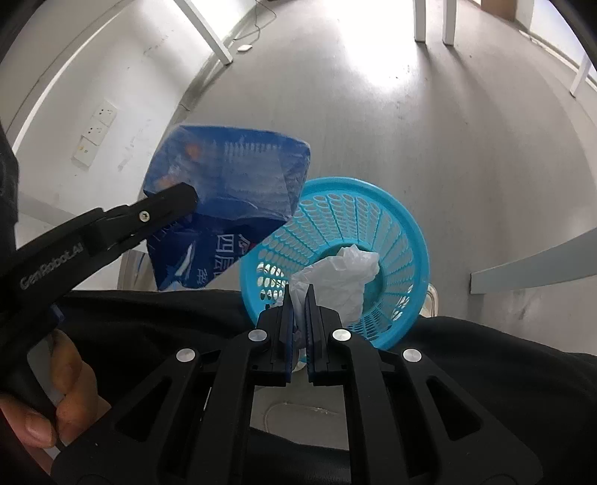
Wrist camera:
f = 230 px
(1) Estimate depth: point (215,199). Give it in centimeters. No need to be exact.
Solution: 13
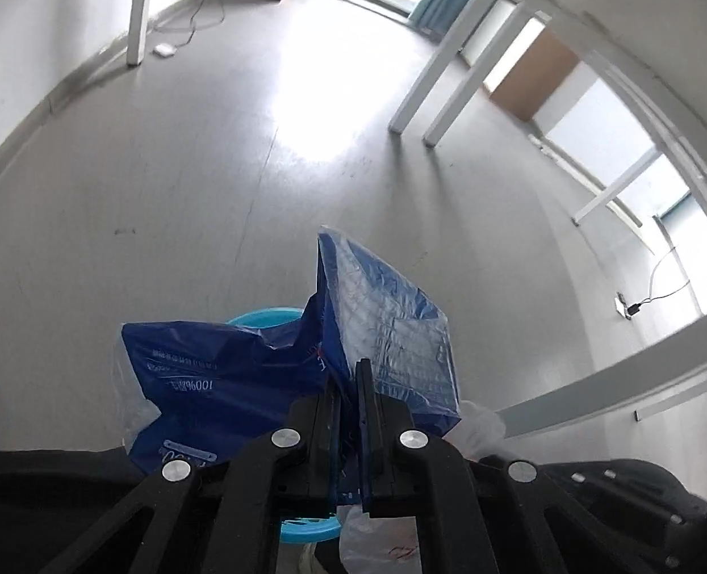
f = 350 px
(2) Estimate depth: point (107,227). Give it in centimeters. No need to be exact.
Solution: 59
